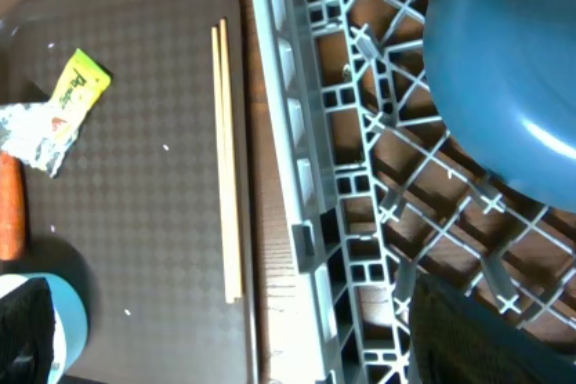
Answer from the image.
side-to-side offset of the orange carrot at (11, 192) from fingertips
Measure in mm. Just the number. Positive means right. -241
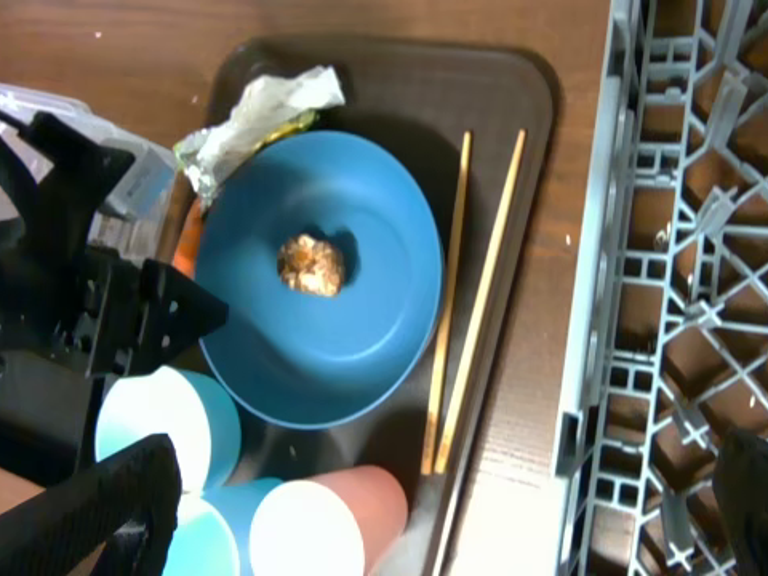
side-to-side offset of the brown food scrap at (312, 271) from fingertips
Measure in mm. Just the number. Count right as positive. -102
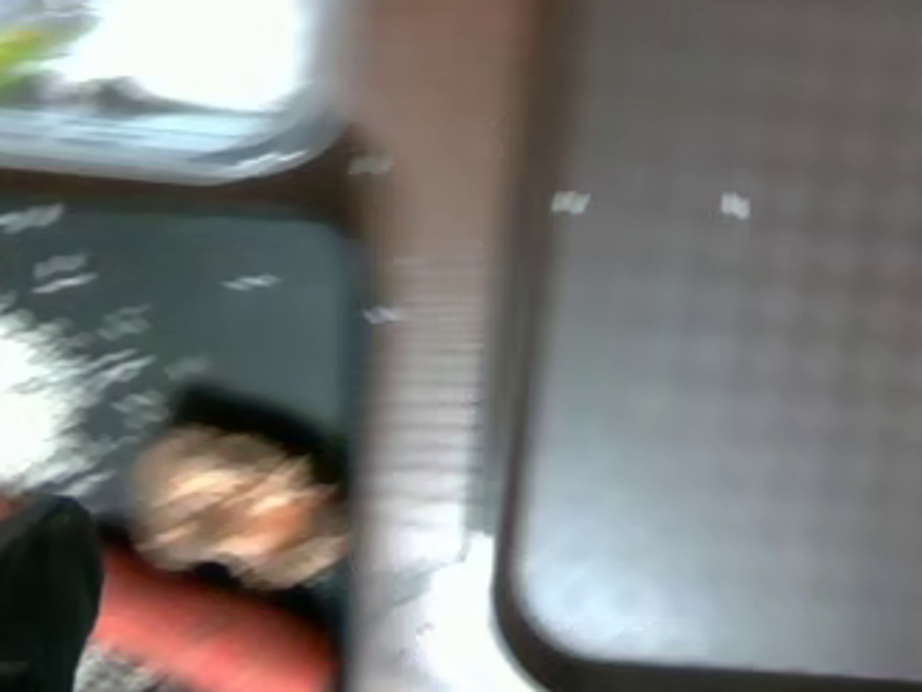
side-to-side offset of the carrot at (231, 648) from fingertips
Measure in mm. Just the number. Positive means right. -90
